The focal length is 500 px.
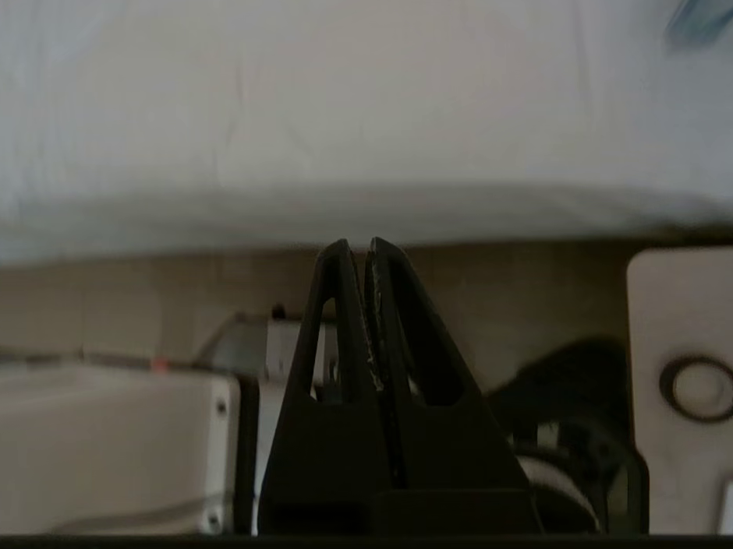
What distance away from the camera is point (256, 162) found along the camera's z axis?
499 mm

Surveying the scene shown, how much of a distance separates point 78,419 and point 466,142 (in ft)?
1.215

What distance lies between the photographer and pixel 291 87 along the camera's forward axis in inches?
18.81

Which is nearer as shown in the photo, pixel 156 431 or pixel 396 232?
pixel 156 431

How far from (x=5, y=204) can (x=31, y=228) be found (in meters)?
0.081

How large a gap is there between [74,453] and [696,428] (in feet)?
1.603

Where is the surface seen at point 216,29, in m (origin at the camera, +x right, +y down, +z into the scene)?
(-0.151, -0.246, 0.495)

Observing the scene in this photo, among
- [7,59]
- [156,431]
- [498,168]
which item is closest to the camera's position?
[156,431]

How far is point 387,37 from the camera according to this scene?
46.0 centimetres

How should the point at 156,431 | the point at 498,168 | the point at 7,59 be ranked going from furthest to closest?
the point at 7,59 → the point at 498,168 → the point at 156,431

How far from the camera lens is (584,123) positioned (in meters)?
0.426

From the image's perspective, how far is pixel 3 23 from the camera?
1.869 ft

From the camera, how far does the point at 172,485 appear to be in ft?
1.277

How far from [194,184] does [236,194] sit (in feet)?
0.148

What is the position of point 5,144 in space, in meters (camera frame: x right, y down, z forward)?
(-0.422, -0.152, 0.554)

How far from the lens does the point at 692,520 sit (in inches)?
17.64

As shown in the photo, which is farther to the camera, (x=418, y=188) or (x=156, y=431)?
(x=418, y=188)

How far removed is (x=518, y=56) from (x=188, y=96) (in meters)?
0.315

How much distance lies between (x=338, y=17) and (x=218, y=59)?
0.414ft

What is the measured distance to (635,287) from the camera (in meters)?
0.467

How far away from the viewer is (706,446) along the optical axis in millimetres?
445

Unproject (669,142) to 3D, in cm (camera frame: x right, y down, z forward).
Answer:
(23.7, -10.4, 41.3)

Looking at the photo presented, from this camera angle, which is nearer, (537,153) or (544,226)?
(537,153)
